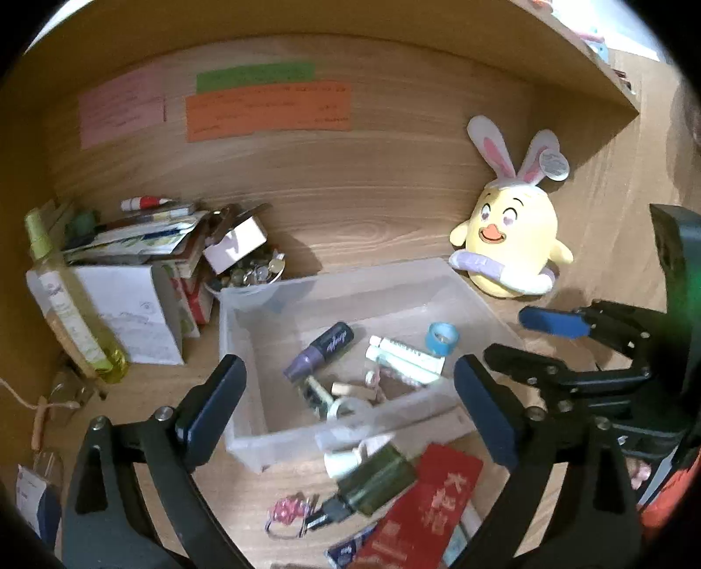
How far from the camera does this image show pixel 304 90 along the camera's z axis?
10.22 inches

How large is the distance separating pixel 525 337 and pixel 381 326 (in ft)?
0.683

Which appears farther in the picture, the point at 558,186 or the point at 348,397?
the point at 558,186

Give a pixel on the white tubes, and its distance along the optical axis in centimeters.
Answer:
[408, 355], 27.4 centimeters

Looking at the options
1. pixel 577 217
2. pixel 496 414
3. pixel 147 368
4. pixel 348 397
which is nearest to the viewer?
pixel 496 414

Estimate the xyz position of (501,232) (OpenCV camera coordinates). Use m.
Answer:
(0.206, -0.069, 0.320)

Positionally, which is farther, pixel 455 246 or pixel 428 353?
pixel 455 246

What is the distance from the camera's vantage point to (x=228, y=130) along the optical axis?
26.4 centimetres

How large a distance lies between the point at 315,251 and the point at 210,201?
171 mm

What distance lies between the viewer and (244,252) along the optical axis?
0.289m

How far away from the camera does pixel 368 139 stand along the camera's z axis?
318 millimetres

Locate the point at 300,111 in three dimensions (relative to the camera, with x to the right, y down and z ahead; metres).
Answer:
(-0.060, -0.209, 0.275)

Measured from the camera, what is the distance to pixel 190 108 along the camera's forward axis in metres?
0.230

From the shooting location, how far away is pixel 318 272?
16.46 inches

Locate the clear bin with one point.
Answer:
[478, 302]

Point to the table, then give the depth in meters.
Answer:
[197,394], 0.076 meters

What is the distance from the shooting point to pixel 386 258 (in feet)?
1.440

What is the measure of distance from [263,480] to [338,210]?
33.8 cm

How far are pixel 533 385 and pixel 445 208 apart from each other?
0.353 metres

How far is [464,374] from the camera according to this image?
0.098m
